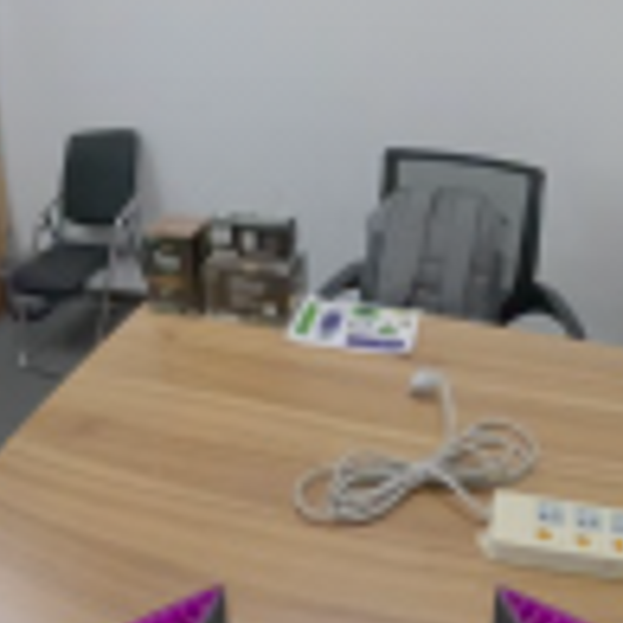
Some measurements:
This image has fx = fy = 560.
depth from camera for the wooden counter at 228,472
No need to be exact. Judging by eye, the wooden counter at 228,472 is 61 centimetres from the camera.
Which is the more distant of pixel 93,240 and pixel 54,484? Out of pixel 93,240 and pixel 54,484, the one further from the camera is pixel 93,240.
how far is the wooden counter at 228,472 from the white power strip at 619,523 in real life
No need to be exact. Measured in 3D, the distance from the white power strip at 619,523 to the wooden counter at 228,472 is 43 centimetres.
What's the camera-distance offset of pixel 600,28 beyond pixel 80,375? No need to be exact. Pixel 600,28 is farther from the camera than pixel 80,375 by 67 centimetres.
